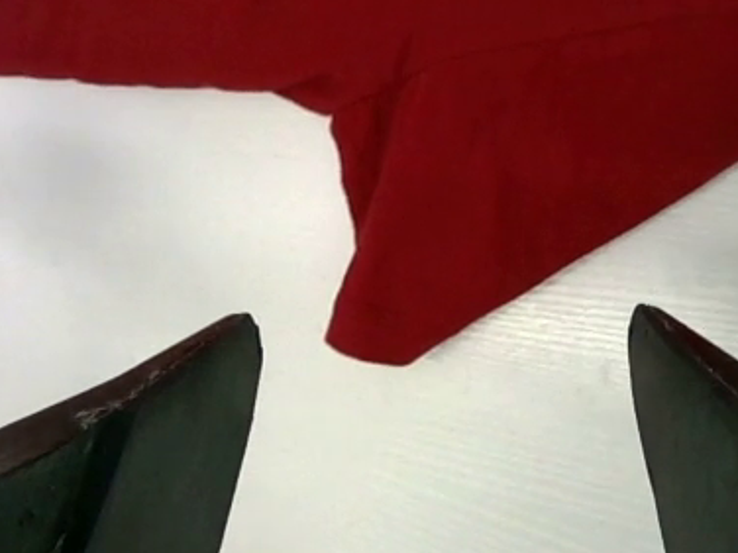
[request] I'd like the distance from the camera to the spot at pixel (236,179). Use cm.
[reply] Roughly 38.6 cm
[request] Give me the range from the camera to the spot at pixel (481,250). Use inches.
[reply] Roughly 11.8 in
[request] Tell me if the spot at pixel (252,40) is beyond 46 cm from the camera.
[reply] Nope
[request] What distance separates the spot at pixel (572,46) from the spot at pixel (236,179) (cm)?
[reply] Roughly 18.6 cm
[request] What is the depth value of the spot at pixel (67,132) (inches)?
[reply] Roughly 18.3 in
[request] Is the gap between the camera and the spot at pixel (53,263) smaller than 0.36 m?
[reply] Nope
